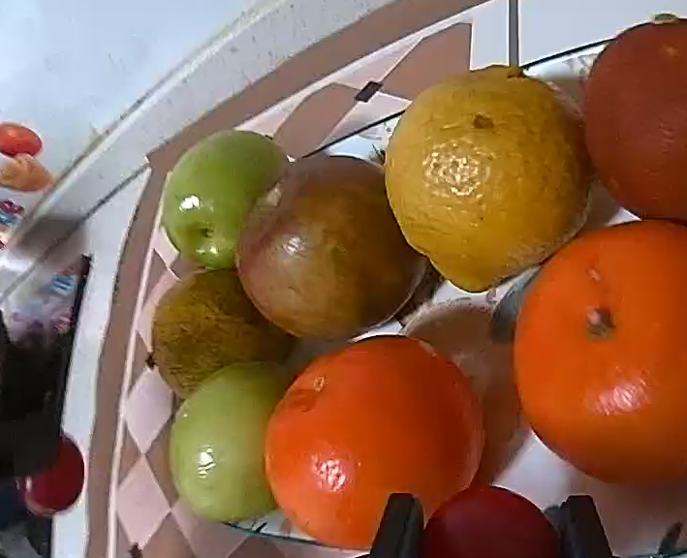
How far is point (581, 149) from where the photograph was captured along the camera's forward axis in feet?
0.477

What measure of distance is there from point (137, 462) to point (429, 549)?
11.28 inches

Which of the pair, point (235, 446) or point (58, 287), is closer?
point (235, 446)

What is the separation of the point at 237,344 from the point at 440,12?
194mm

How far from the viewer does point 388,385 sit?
0.150m

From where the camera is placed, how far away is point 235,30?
1.161 feet

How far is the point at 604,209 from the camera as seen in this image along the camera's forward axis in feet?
0.568

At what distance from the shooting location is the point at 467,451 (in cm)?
14.9

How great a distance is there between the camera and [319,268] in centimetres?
18.5

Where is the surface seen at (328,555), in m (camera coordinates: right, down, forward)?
(-0.009, 0.106, 0.216)

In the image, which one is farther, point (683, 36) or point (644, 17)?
point (644, 17)

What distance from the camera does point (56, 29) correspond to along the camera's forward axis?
1.186 feet

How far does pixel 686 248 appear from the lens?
11.0cm

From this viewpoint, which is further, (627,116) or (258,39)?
(258,39)

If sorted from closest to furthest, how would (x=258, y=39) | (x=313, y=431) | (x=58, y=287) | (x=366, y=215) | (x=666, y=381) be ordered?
(x=666, y=381), (x=313, y=431), (x=366, y=215), (x=258, y=39), (x=58, y=287)

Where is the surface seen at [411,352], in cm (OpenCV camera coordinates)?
(1.8, 2.0, 15.9)

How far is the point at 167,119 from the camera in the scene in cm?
44.0

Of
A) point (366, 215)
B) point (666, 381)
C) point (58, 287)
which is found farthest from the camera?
point (58, 287)

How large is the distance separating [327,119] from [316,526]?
0.733ft

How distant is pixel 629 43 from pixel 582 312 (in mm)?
66

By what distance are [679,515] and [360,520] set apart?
0.081m

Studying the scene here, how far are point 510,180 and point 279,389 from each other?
0.105 m

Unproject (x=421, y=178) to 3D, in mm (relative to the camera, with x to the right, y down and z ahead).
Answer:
(20, -27, 156)
